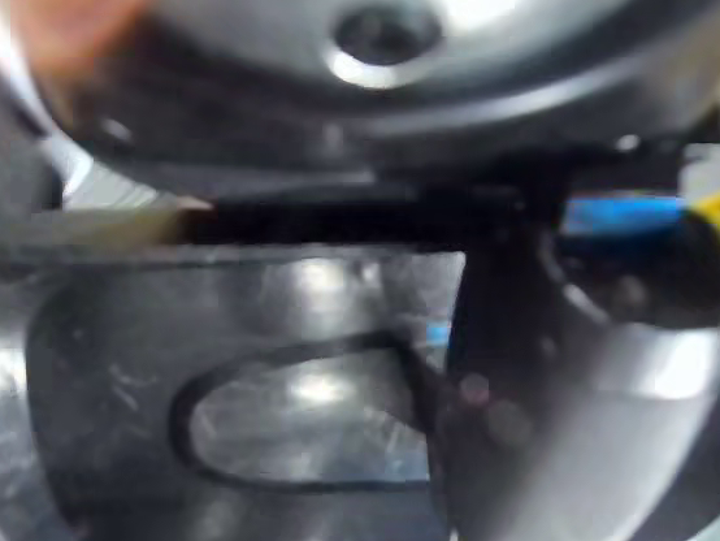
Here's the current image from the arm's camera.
1. Can you tell how far the surface at (254,65) is from the camera?
Options: 2.7 cm | 4.9 cm
4.9 cm
2. How far off is the surface at (190,297) from the surface at (78,503)?
Options: 5.1 cm | 7.3 cm
7.3 cm
3. Can you tell how far the surface at (78,503) is from the camera?
Options: 7.4 cm | 11.6 cm
11.6 cm
4. how far away is the surface at (328,239) from the surface at (254,65)
Options: 2.9 cm | 4.4 cm
2.9 cm
5. Would you say the surface at (408,167) sits under 7.8 cm away from the camera?
Options: No | Yes
Yes
6. Give me the depth of the surface at (328,239).
Options: 7.0 cm | 15.3 cm | 3.2 cm
7.0 cm
7. Looking at this photo, what's the depth of the surface at (190,297)?
Options: 2.9 cm | 13.9 cm | 30.6 cm | 6.4 cm
13.9 cm
